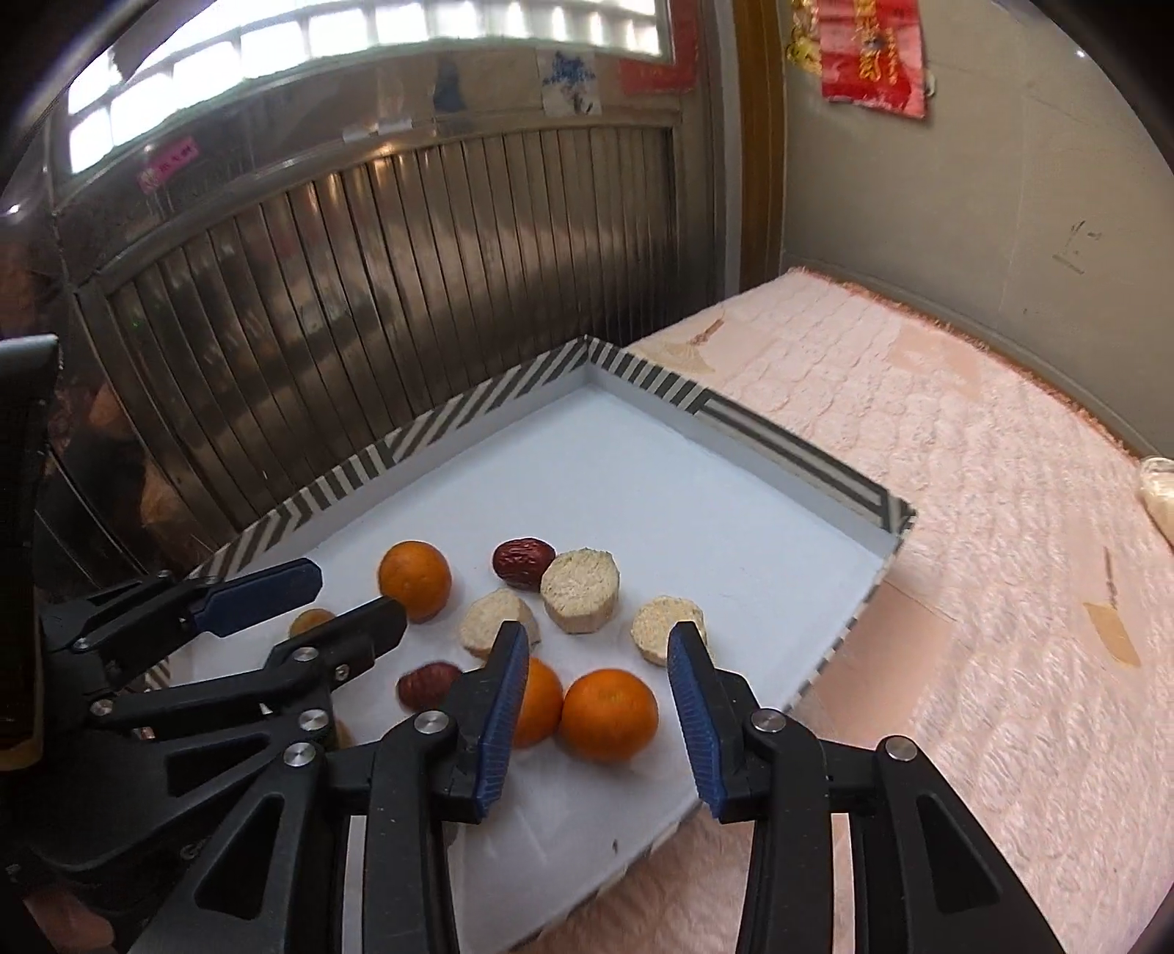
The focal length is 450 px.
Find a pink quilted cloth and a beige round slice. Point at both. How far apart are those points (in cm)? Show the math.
Pink quilted cloth: pixel (968, 650), depth ≈ 14.7 cm
Beige round slice: pixel (580, 584), depth ≈ 17.1 cm
Offset across the image ≈ 18.0 cm
Depth offset = 17.1 - 14.7 = 2.4 cm
Distance = √(offset across the image² + depth offset²) = √(18.0² + 2.4²) = 18.2 cm
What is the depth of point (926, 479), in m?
0.22
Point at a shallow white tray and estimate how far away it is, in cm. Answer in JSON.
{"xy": [711, 505], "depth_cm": 21.8}
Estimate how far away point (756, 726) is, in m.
0.07
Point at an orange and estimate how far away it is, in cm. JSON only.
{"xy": [609, 710], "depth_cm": 13.1}
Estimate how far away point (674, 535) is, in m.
0.21
